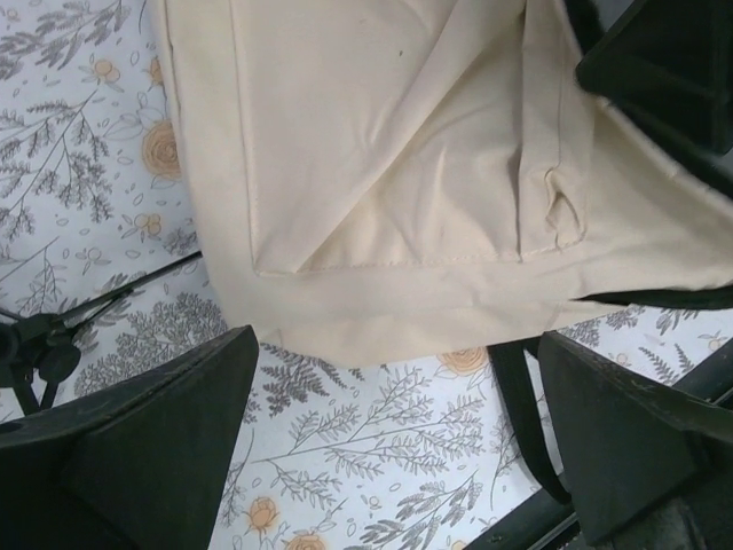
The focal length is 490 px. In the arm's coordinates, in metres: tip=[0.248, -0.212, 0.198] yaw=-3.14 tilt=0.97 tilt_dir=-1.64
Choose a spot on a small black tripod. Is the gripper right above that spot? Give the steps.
Small black tripod: pixel (17, 346)
Where the gripper would land: (369, 334)
Error right in the picture ≈ -0.177 m
Error up in the picture ≈ -0.007 m
Picture right, in the arm's axes = (cos(yaw), sin(yaw)) = (cos(-3.14), sin(-3.14)) = (-1.000, -0.002)
Picture up, in the arm's axes = (-sin(yaw), cos(yaw)) = (0.002, -1.000)
Move = error right × picture right + error up × picture up = -0.177 × (-1.000, -0.002) + (-0.007) × (0.002, -1.000) = (0.177, 0.007) m
Goal = tip + move = (0.248, -0.212) + (0.177, 0.007) = (0.425, -0.205) m
Length of the move = √(0.177² + 0.007²) = 0.177 m
Lined up (within 0.02 m)? 0.177 ≥ 0.02, so no
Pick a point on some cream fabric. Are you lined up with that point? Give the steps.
Cream fabric: pixel (432, 195)
Where the gripper would land: (369, 334)
Error right in the picture ≈ 0.027 m
Error up in the picture ≈ 0.070 m
Picture right, in the arm's axes = (cos(yaw), sin(yaw)) = (cos(-3.14), sin(-3.14)) = (-1.000, -0.002)
Picture up, in the arm's axes = (-sin(yaw), cos(yaw)) = (0.002, -1.000)
Move = error right × picture right + error up × picture up = 0.027 × (-1.000, -0.002) + 0.070 × (0.002, -1.000) = (-0.027, -0.070) m
Goal = tip + move = (0.248, -0.212) + (-0.027, -0.070) = (0.221, -0.282) m
Length of the move = √((-0.027)² + (-0.070)²) = 0.075 m
Lined up (within 0.02 m)? 0.075 ≥ 0.02, so no
